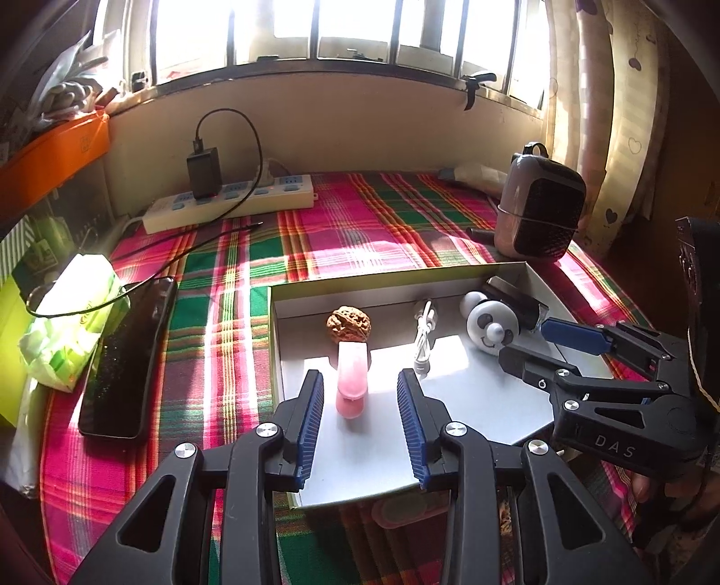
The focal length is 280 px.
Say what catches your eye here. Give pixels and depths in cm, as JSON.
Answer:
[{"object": "pink clip", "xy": [352, 380], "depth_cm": 15.3}]

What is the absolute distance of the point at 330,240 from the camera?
29.6 cm

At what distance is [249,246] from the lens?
0.28m

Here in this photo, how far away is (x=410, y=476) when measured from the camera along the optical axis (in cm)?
13.6

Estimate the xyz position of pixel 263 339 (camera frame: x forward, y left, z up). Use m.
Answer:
(0.200, 0.073, -0.025)

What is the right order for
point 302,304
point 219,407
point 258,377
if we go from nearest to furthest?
point 219,407, point 258,377, point 302,304

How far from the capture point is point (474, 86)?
387mm

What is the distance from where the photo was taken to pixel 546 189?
232 millimetres

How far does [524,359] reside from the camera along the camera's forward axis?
0.14 metres

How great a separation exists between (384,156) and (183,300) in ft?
1.41

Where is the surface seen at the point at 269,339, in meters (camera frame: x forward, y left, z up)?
(0.156, 0.053, -0.019)

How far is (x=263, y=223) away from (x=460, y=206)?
0.989 ft

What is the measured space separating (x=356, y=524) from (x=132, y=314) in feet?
0.83

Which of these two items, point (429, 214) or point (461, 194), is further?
point (461, 194)

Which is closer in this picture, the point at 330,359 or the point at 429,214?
the point at 330,359

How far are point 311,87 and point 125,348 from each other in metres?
0.45

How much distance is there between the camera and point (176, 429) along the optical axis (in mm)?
140

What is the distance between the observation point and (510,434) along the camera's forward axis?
0.506 ft
